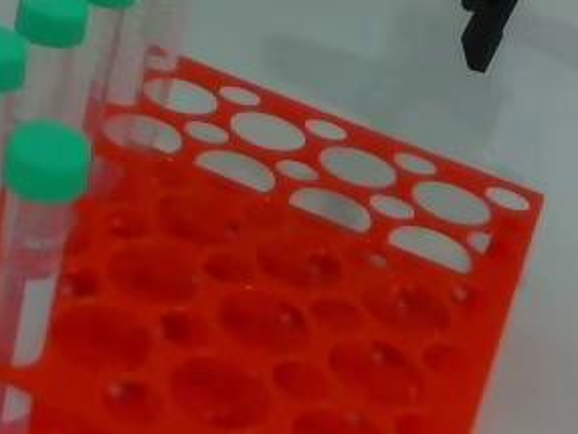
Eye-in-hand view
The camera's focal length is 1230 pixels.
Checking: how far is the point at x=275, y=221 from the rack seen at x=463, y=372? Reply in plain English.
A straight line from the point at x=275, y=221 to the rack seen at x=463, y=372 would be 8.3cm long.

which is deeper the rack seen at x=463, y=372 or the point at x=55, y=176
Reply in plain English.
Comparing how far the rack seen at x=463, y=372 and the point at x=55, y=176 are from the camera, the farther is the rack seen at x=463, y=372.

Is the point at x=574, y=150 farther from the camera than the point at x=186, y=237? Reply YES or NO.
YES

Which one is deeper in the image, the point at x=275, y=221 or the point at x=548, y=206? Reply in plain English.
From the camera's viewpoint, the farther of the point at x=548, y=206 and the point at x=275, y=221 is the point at x=548, y=206.

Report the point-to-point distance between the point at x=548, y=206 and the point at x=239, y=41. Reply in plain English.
The estimated distance from the point at x=239, y=41 to the point at x=548, y=206 is 17.6cm.

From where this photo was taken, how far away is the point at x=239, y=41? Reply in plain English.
Along the camera's viewing axis, the point at x=239, y=41 is 63.2cm out.

